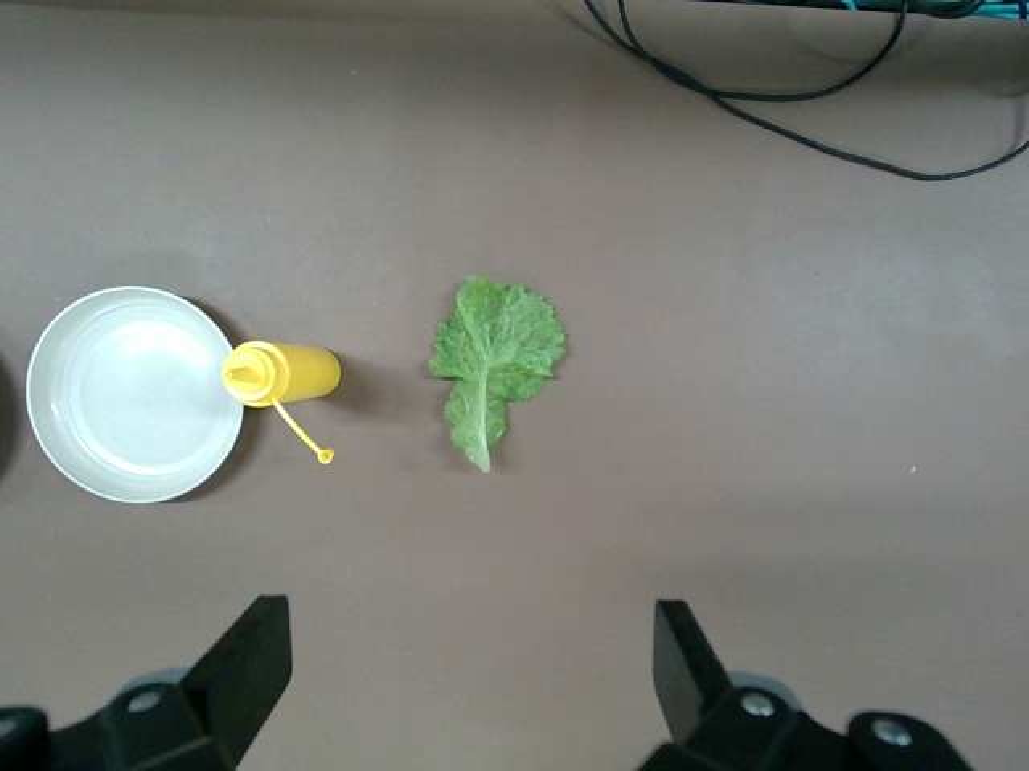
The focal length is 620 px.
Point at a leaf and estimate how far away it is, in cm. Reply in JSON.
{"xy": [502, 341], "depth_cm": 56.7}
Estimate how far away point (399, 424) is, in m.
0.59
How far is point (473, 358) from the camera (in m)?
0.57
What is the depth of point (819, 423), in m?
0.59
